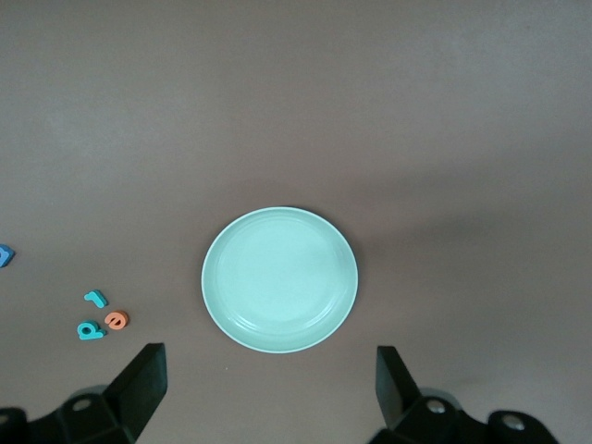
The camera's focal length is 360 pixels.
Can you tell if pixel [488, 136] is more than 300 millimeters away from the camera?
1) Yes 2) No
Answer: 1
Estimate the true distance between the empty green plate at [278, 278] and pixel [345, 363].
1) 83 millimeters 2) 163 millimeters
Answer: 2
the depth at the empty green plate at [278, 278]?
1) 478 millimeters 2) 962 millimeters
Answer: 1
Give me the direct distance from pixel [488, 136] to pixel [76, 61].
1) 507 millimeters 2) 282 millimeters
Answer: 1
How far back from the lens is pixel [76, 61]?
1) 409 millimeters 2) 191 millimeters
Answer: 1
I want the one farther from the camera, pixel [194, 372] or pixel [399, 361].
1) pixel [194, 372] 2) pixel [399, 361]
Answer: 1
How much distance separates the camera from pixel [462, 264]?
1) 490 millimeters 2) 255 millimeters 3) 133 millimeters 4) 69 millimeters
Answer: 1
